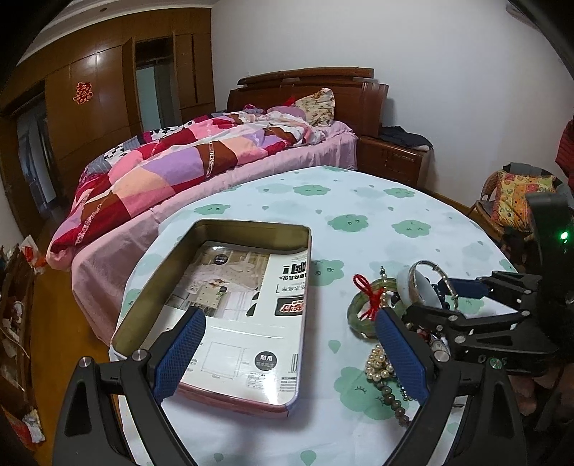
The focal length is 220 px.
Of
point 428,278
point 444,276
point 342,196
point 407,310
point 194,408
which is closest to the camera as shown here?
point 194,408

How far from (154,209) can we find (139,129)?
239.6 centimetres

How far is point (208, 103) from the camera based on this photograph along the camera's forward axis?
9.056 ft

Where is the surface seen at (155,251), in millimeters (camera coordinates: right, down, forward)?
(-195, 6, 280)

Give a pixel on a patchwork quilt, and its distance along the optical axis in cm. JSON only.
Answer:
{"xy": [172, 161], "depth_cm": 77.5}

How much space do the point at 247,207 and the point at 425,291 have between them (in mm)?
299

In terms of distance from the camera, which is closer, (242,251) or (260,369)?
(260,369)

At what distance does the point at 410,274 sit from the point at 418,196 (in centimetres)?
29.1

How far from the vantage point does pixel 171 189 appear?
0.752 metres

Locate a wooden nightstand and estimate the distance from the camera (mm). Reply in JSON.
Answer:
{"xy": [394, 157], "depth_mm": 1352}

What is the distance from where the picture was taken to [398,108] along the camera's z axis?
1.410m

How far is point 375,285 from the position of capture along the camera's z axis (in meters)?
0.215

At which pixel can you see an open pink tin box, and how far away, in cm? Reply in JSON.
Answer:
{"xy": [301, 251], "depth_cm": 27.5}

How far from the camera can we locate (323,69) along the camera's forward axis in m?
1.490

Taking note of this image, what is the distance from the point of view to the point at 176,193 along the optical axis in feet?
2.522

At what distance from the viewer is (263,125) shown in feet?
4.210

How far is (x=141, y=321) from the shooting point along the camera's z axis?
6.41 inches

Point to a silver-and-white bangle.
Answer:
[420, 286]

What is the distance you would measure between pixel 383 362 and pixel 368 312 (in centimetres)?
5.2

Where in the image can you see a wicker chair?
(490,186)

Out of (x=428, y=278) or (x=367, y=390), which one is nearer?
(x=367, y=390)

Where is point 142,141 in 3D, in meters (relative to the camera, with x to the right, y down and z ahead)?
(-1.271, -0.913, 1.436)

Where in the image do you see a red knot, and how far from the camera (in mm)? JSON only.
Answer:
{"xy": [374, 295], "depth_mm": 198}
